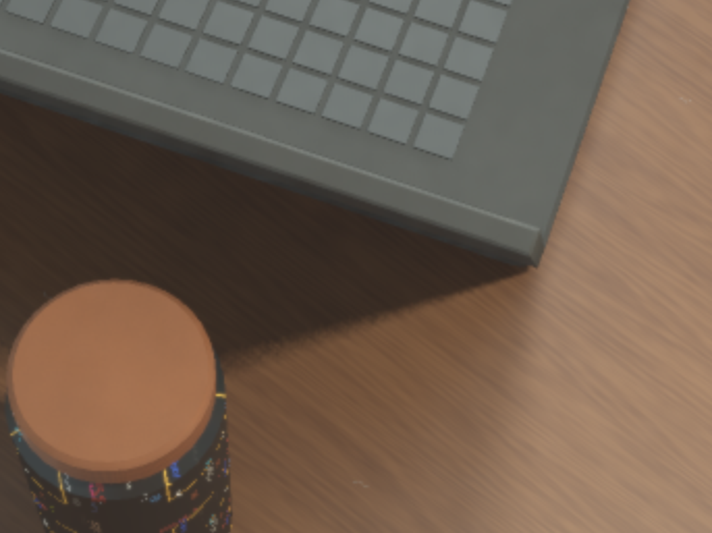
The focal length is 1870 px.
distance from the jar at x=123, y=438 to the spot at x=231, y=436?
A) 6.2 inches
B) 3.1 inches
C) 1.5 inches
=> A) 6.2 inches
camera distance: the spot at x=368, y=500 less than the jar at x=123, y=438?
A) No
B) Yes
=> A) No
Between the spot at x=329, y=332 and the spot at x=368, y=500, how far is it?
A) 2.7 inches
B) 5.4 inches
=> A) 2.7 inches
Which of the spot at x=150, y=463 and the spot at x=125, y=46 is the camera farther from?
A) the spot at x=125, y=46
B) the spot at x=150, y=463
=> A) the spot at x=125, y=46
Give the range difference of the spot at x=237, y=123 relative to the spot at x=135, y=442.
A) 7.8 inches
B) 4.8 inches
=> A) 7.8 inches
